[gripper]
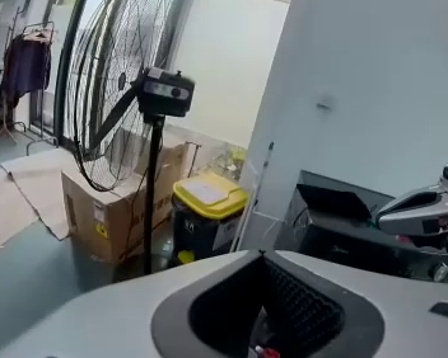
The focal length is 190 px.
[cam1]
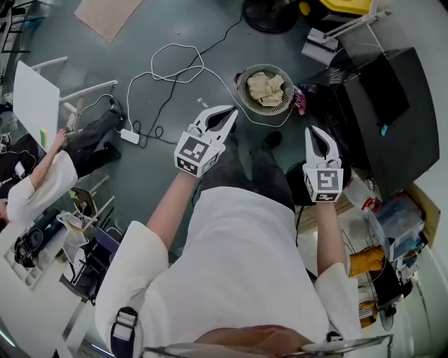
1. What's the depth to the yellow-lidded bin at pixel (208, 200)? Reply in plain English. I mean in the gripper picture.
Depth: 98.7 centimeters.
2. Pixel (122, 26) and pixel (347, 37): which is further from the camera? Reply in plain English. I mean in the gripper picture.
Looks like pixel (122, 26).
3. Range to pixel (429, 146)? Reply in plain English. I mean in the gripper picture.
76.2 centimeters, roughly.
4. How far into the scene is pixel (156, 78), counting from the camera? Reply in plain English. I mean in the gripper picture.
Roughly 56.4 centimeters.
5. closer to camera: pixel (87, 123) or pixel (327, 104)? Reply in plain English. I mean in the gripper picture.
Pixel (327, 104) is nearer the lens.
